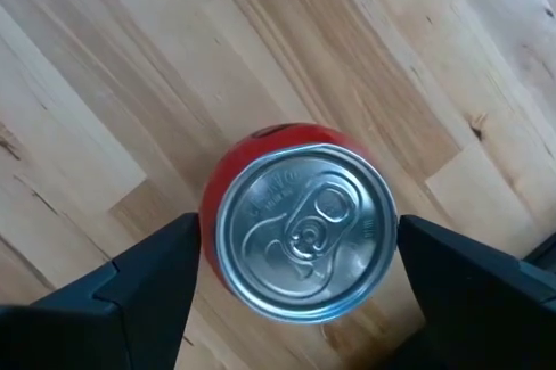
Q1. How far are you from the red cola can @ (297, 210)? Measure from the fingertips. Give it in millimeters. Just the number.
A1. 7

